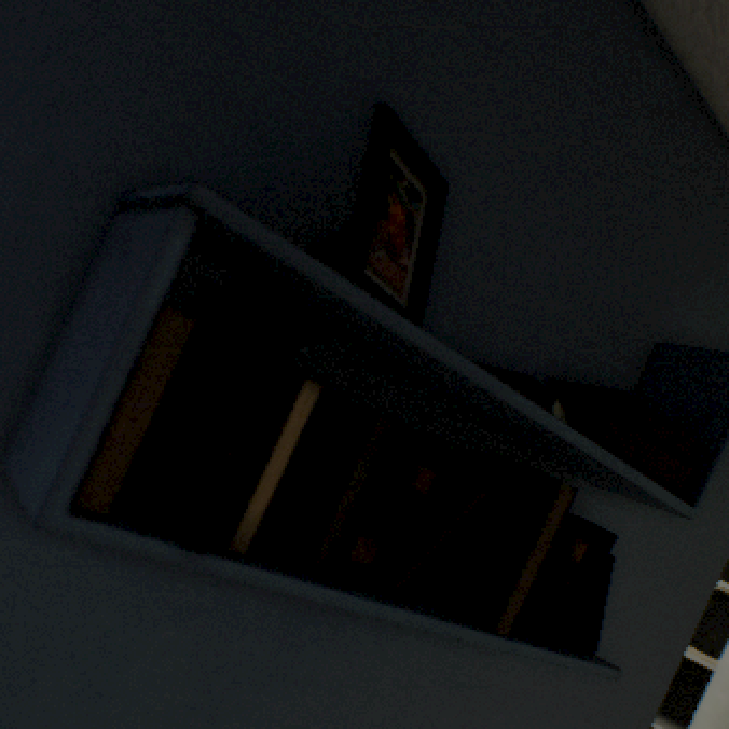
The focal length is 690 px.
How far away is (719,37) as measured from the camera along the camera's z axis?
116cm

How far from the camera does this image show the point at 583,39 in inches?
43.5

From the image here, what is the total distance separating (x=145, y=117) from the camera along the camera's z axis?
75 centimetres

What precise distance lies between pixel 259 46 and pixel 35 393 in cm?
46

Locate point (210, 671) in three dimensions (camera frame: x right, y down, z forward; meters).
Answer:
(-0.21, 0.42, 0.89)

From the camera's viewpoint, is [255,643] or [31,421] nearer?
[31,421]

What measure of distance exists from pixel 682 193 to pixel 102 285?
1070 millimetres

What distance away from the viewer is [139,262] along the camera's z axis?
614mm

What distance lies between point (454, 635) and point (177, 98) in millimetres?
715

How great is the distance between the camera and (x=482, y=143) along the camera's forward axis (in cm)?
102

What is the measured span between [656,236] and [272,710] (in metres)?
1.04

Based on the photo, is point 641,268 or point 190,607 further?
point 641,268

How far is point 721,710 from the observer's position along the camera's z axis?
2.32 meters

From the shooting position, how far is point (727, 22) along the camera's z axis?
1.12m

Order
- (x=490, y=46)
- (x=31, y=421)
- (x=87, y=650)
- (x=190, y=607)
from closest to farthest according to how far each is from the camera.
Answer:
(x=31, y=421) < (x=87, y=650) < (x=190, y=607) < (x=490, y=46)

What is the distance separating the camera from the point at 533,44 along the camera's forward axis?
1051 millimetres

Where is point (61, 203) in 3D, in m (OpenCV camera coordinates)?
(-0.31, -0.16, 0.72)

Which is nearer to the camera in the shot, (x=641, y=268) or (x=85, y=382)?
(x=85, y=382)

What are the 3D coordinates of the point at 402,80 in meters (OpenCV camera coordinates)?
(0.05, -0.35, 0.93)

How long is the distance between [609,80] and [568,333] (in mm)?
390

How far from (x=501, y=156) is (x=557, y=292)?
25 cm

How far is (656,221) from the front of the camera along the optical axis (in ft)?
4.22

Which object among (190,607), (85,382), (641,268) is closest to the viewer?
(85,382)
